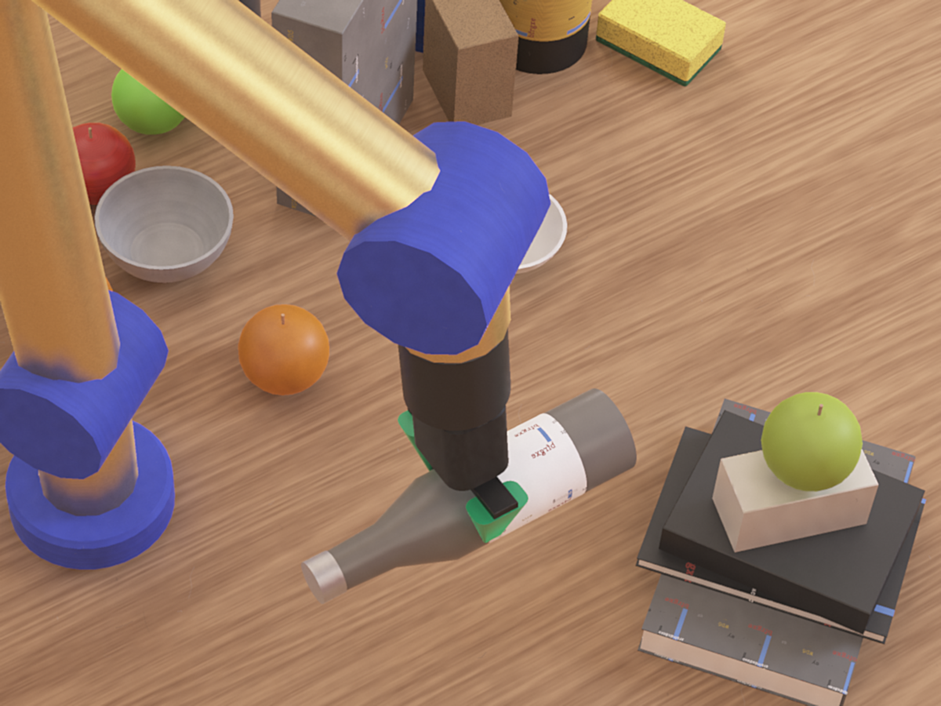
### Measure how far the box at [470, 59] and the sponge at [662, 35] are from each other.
~0.19 meters.

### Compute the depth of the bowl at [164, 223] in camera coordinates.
~1.93 meters.

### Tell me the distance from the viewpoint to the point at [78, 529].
~1.71 meters.

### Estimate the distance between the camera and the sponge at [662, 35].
~2.05 meters.

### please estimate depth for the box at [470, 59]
~1.96 meters.

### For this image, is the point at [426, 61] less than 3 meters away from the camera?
Yes.

